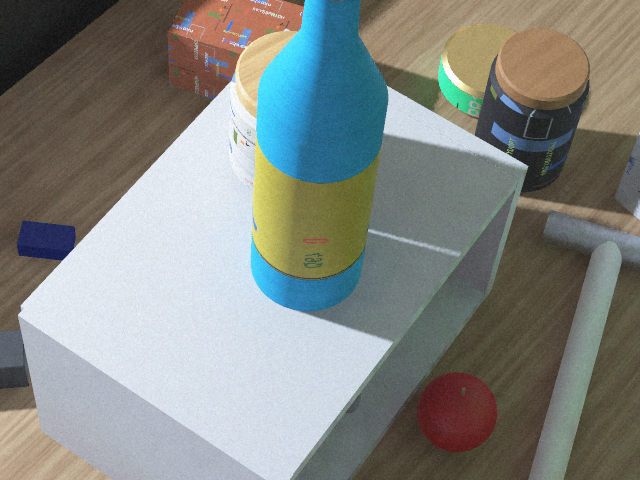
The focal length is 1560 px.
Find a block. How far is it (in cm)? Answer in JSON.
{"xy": [45, 240], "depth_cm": 124.2}
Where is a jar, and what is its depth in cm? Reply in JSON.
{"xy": [535, 102], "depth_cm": 121.2}
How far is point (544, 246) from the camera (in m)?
1.288
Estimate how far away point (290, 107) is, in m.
0.875
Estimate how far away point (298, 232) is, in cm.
96.0
